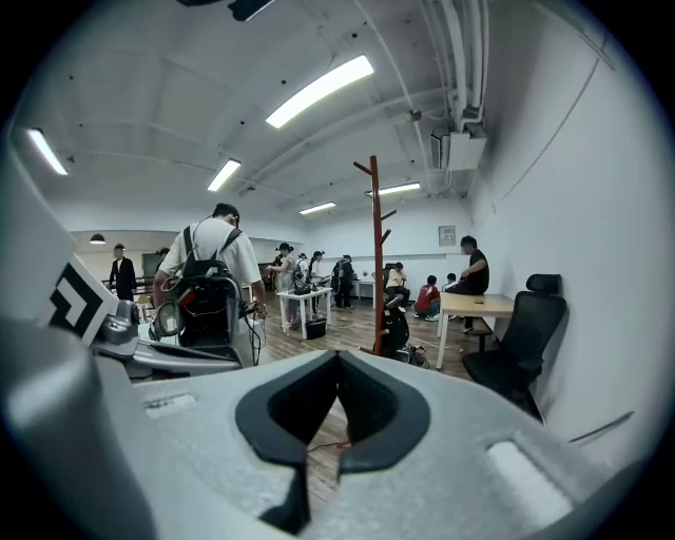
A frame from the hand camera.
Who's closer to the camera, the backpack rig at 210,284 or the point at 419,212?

The backpack rig at 210,284

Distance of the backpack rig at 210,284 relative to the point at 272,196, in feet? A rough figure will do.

16 ft

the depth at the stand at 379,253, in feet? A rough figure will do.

2 ft

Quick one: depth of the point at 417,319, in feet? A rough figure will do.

11 ft

